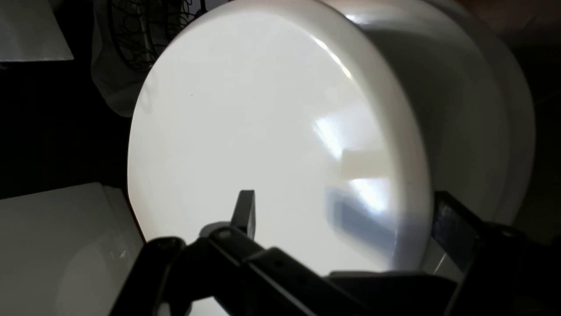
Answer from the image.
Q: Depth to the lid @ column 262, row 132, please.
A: 189 mm
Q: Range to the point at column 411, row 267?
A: 153 mm
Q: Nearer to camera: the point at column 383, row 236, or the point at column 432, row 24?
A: The point at column 383, row 236
